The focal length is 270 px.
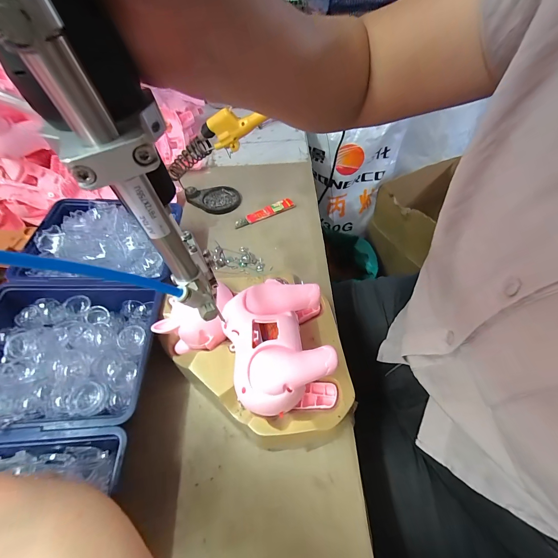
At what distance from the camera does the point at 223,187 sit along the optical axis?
0.492 m

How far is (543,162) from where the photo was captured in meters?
0.163

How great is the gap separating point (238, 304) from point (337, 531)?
0.199m

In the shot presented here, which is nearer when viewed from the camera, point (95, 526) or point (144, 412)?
point (95, 526)

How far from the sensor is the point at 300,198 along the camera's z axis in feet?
1.528

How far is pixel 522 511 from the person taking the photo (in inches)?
8.57

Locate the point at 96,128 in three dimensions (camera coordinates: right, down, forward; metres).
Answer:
(-0.058, -0.048, 0.087)

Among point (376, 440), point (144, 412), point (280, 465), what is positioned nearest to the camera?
point (280, 465)

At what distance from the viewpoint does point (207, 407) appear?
0.275 meters

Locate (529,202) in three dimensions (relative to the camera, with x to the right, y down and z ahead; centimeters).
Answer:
(15.5, -4.8, 16.9)

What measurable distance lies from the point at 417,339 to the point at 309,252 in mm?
188

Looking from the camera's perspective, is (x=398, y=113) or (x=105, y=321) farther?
(x=105, y=321)

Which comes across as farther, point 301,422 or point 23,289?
point 23,289

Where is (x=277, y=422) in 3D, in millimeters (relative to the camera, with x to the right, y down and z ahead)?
(-1, 116, 221)

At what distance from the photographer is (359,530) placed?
218mm

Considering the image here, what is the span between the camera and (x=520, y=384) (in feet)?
0.503

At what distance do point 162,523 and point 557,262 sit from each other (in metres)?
0.321

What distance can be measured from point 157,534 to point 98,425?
97 millimetres

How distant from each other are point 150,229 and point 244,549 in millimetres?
249

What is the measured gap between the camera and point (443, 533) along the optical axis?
10.18 inches

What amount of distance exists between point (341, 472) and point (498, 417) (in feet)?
0.451

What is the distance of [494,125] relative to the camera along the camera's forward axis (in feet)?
0.604

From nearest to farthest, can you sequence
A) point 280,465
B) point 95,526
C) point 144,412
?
point 95,526, point 280,465, point 144,412
